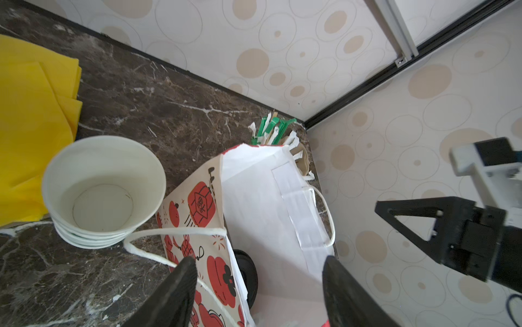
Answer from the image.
**Question:** What left-right shift would put the TCP in line with the bag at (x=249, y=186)?
**Answer:** Left 0.017 meters.

**Question:** I'd like the distance from the camera to the bag.
**Answer:** Around 0.321 meters.

